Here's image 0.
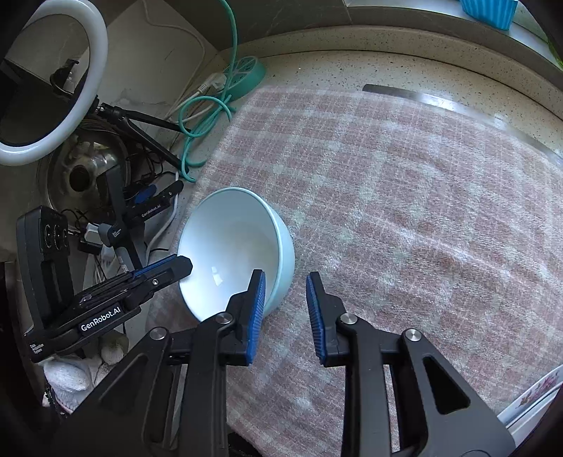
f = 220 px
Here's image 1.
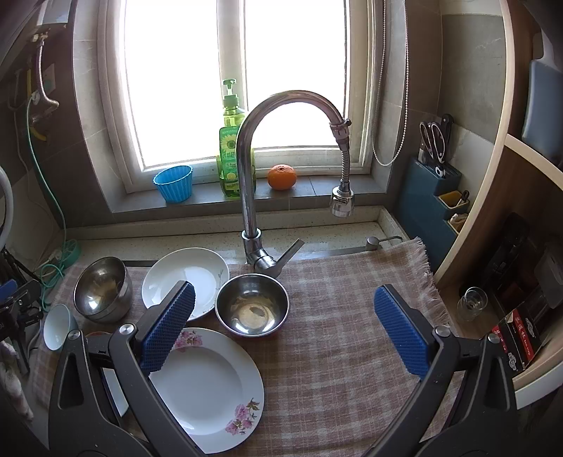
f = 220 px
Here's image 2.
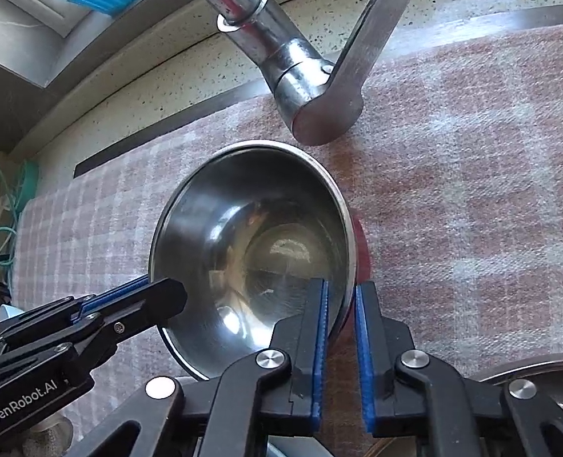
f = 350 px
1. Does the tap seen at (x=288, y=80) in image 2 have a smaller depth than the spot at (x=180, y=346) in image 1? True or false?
true
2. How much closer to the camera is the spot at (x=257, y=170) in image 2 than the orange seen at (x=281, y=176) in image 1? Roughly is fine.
35 cm
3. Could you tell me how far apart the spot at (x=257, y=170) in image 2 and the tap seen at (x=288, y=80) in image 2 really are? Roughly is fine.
5 cm
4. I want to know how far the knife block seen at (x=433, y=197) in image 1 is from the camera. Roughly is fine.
39 cm
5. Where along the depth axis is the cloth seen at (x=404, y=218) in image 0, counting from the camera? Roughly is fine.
15 cm
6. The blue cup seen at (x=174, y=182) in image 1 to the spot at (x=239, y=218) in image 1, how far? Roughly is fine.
19 cm
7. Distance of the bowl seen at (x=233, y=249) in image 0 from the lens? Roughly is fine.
19 cm
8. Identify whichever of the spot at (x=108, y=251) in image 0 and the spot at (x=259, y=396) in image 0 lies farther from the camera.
the spot at (x=108, y=251) in image 0
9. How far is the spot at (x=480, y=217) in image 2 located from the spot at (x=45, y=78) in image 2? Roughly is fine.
62 cm
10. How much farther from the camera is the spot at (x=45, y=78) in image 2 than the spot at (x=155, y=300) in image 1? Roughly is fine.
10 cm
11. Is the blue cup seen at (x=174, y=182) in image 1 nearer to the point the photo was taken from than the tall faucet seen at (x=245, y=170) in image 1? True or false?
false
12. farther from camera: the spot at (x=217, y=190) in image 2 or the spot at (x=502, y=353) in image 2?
the spot at (x=217, y=190) in image 2
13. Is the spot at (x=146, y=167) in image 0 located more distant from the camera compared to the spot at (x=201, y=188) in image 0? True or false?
true
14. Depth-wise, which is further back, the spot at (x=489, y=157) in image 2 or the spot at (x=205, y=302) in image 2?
the spot at (x=205, y=302) in image 2
